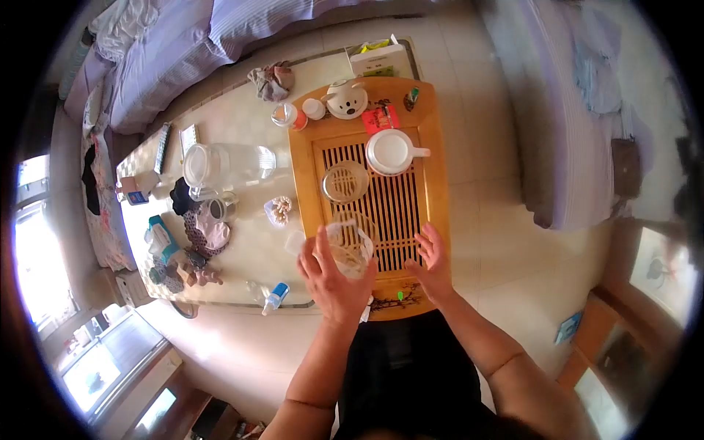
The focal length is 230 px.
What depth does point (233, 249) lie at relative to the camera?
60.8 cm

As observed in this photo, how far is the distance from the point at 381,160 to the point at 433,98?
0.213 meters

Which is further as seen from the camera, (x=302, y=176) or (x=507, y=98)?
(x=507, y=98)

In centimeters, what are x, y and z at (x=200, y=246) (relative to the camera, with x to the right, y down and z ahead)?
(-53.7, 10.9, 60.7)

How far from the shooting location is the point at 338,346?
29.5 cm

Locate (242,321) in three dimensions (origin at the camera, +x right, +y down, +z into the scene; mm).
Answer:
(-787, 711, 1225)

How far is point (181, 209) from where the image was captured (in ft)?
1.875

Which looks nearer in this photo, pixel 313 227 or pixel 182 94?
pixel 313 227

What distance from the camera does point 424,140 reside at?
439 mm

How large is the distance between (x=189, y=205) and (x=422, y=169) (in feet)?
2.317

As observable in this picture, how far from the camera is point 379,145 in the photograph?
36.6 cm

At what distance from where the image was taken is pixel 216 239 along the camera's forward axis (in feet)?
1.934

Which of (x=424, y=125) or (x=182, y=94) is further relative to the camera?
(x=182, y=94)

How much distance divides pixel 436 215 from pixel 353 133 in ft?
0.805

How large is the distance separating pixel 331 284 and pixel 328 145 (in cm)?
29.3

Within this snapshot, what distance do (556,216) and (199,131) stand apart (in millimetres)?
1261

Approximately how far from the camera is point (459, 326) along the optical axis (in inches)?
12.98

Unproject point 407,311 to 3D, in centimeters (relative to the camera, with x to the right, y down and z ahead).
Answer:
(11.7, 24.5, 52.0)

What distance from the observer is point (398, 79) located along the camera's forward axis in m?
0.422

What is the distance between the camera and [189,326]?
1.441 m

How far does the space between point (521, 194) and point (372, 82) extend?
3.043 ft
